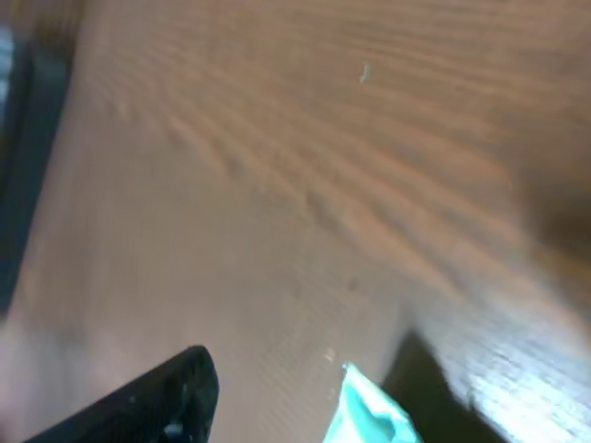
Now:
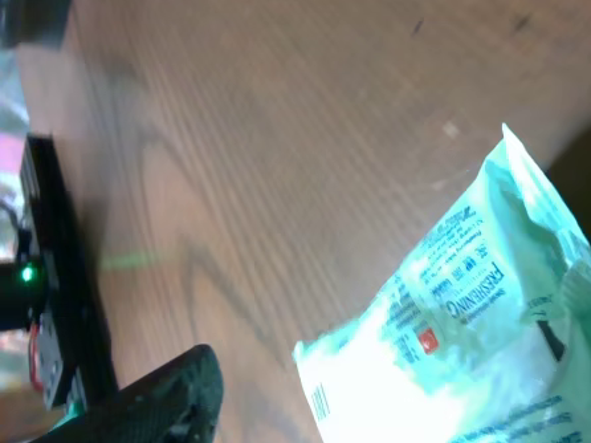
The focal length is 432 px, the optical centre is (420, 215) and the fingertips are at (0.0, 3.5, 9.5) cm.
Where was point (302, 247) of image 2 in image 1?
out of view
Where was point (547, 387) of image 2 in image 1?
out of view
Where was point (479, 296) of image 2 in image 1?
out of view
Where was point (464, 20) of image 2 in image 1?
[321, 285]
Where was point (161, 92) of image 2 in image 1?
[108, 354]
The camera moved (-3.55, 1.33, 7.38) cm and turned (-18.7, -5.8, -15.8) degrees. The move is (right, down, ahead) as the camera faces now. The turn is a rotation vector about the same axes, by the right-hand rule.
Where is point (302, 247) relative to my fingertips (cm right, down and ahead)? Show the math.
In image 1: out of view, so can't triangulate
Depth by eye ≈ 17.3 cm
Right of the camera = (x − centre x) × depth / focal length = (302 − 420) × 17.3 / 432 = -4.7 cm
Down from the camera = (y − centre y) × depth / focal length = (247 − 215) × 17.3 / 432 = 1.3 cm
From the fingertips = (right, down, depth) − fingertips = (-4.7, 1.3, 17.3) − (0.0, 3.5, 9.5) = (-4.7, -2.2, 7.8) cm
Between the fingers? no
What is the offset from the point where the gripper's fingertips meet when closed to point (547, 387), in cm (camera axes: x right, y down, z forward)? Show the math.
In image 1: out of view, so can't triangulate
Depth by eye ≈ 8.3 cm
Right of the camera = (x − centre x) × depth / focal length = (547 − 420) × 8.3 / 432 = 2.4 cm
Down from the camera = (y − centre y) × depth / focal length = (387 − 215) × 8.3 / 432 = 3.3 cm
From the fingertips = (right, down, depth) − fingertips = (2.4, 3.3, 8.3) − (0.0, 3.5, 9.5) = (2.4, -0.2, -1.2) cm
Between the fingers? maybe
